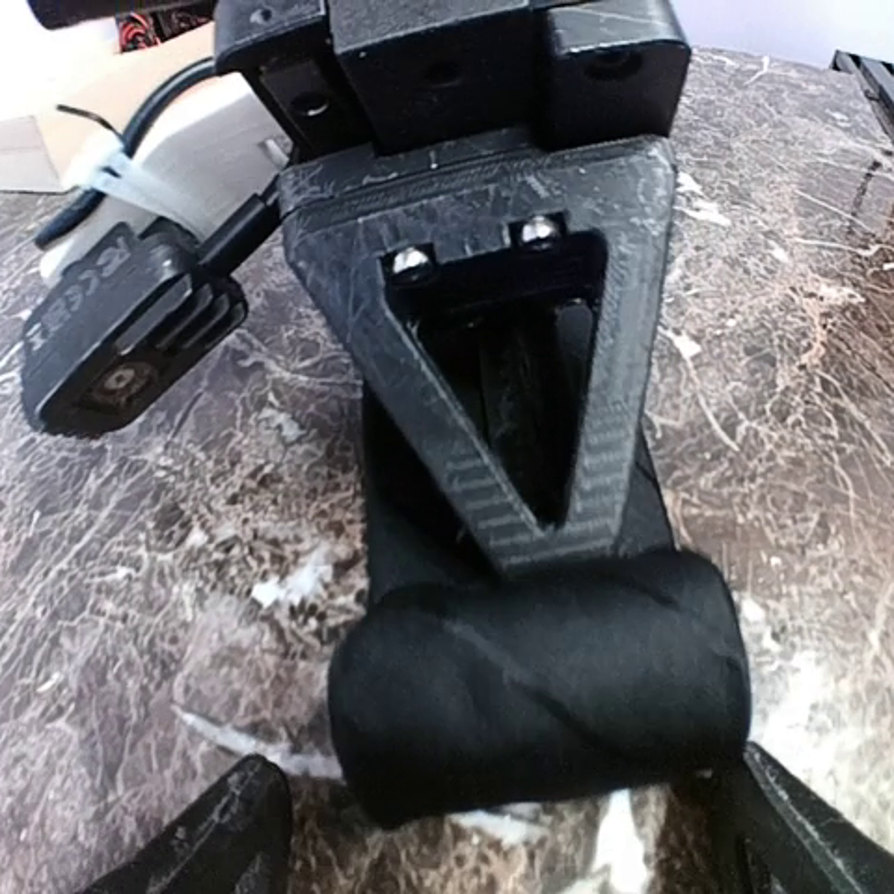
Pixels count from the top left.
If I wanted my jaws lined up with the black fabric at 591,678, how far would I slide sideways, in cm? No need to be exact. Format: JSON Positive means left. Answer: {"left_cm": -1}
